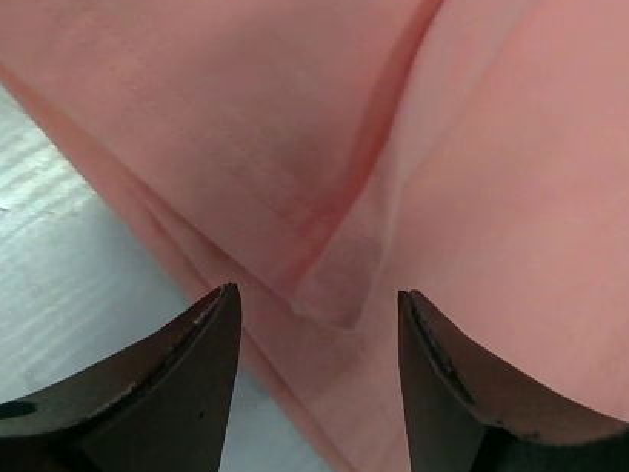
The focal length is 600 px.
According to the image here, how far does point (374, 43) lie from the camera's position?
162 millimetres

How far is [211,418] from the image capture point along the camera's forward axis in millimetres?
119

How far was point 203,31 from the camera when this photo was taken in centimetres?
15.4

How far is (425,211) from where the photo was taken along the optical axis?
17.9cm

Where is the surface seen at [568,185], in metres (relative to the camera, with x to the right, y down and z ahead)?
(0.081, -0.016, 0.189)

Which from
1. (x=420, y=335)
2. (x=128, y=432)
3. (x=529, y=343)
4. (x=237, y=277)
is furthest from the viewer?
(x=529, y=343)

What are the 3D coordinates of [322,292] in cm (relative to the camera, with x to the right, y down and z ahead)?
(0.2, 1.6, 17.2)

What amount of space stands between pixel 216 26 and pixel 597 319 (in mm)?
152

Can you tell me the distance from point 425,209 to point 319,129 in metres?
0.041

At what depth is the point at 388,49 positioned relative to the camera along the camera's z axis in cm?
16.4

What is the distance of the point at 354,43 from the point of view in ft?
0.528

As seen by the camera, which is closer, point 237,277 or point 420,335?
point 420,335

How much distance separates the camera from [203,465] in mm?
113

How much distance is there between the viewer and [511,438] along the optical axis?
0.185 feet

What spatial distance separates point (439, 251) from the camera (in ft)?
0.597

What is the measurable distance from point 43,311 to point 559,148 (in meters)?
0.158

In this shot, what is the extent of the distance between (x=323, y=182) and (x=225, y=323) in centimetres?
5.5

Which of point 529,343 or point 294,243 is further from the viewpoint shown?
point 529,343

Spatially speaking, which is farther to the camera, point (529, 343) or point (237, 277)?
point (529, 343)

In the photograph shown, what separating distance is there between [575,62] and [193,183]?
12.3 cm

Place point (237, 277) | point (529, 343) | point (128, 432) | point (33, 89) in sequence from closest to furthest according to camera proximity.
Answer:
point (128, 432) < point (33, 89) < point (237, 277) < point (529, 343)

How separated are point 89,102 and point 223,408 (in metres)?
0.082

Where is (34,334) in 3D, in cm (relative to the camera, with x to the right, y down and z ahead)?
(-7.4, 2.6, 16.2)
